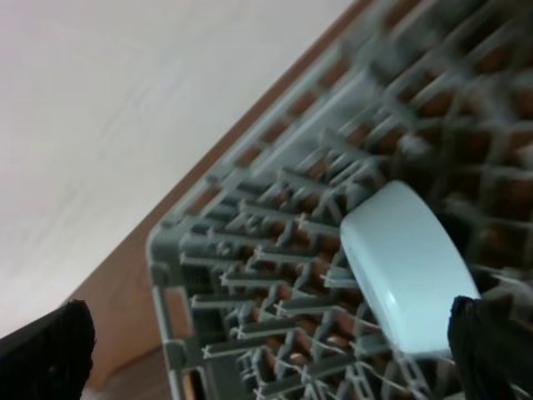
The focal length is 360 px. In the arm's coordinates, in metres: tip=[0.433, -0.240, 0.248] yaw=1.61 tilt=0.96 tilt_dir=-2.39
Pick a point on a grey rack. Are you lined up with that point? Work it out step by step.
Grey rack: at (458, 99)
Where the gripper would land if lowered straight down: (484, 303)
Gap right in the image ~ 0.000 m
Gap up in the image ~ 0.162 m
Image right, in the arm's axes = (cos(yaw), sin(yaw)) = (cos(1.61), sin(1.61)) = (-0.039, 0.999)
Image up, in the arm's axes = (-sin(yaw), cos(yaw)) = (-0.999, -0.039)
Move = gap right * image right + gap up * image up = 0.000 * (-0.039, 0.999) + 0.162 * (-0.999, -0.039) = (-0.162, -0.006) m
Goal = tip + move = (0.433, -0.240) + (-0.162, -0.006) = (0.271, -0.246) m
Distance to move = sqrt((-0.162)**2 + (-0.006)**2) = 0.162 m
Lined up (within 0.02 m)? 0.162 >= 0.02, so no
